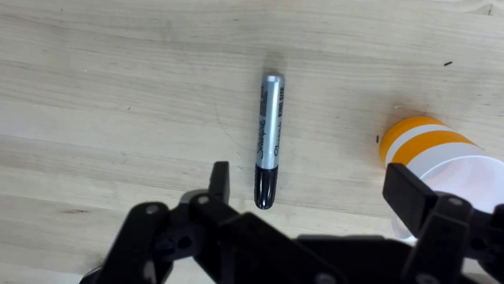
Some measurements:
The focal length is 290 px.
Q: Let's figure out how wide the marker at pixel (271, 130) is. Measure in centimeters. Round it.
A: Approximately 2cm.
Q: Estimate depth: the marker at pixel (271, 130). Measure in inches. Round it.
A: Approximately 10in.
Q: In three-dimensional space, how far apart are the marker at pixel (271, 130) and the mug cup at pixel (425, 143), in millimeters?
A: Approximately 125mm.
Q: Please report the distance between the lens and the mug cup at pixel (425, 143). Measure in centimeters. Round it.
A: Approximately 23cm.
